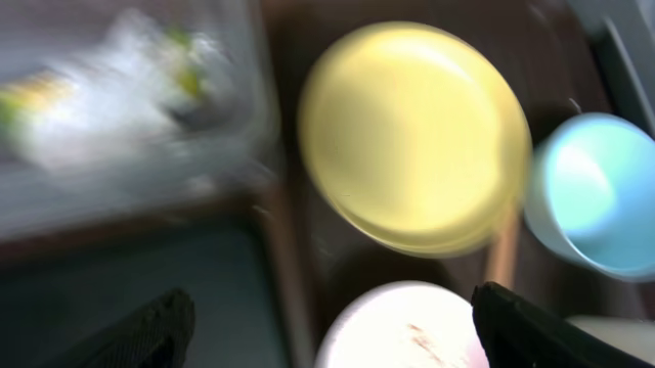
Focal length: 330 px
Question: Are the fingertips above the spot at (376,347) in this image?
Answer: Yes

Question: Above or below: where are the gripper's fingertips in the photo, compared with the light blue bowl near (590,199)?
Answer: Below

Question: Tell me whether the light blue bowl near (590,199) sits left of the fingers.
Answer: No

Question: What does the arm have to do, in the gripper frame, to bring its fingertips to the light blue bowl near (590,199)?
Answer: Right 23.0 cm, down 6.8 cm, forward 18.5 cm

